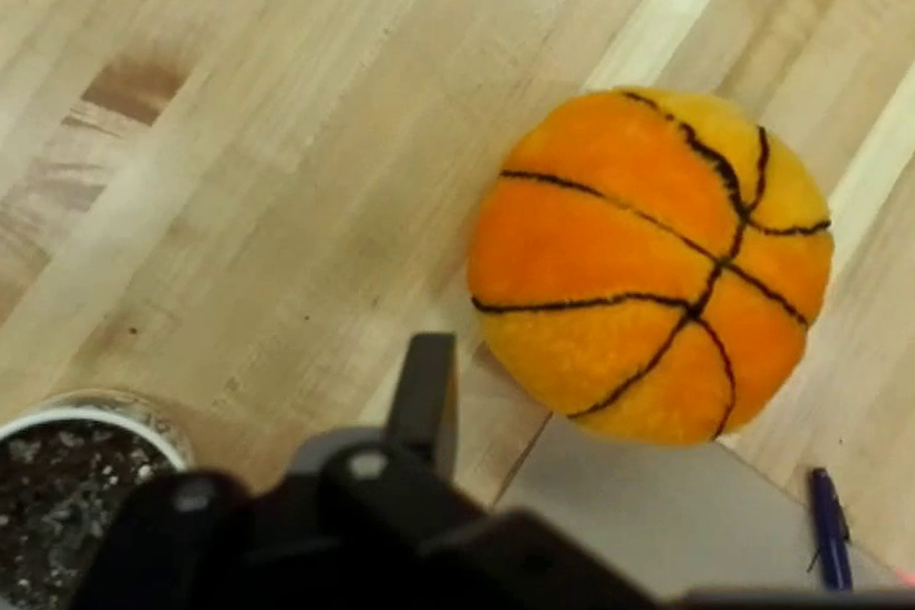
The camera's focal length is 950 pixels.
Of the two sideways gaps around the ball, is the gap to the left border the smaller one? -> no
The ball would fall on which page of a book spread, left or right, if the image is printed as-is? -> right
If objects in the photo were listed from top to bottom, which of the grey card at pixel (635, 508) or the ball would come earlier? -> the ball
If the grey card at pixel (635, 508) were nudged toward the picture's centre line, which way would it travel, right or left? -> left
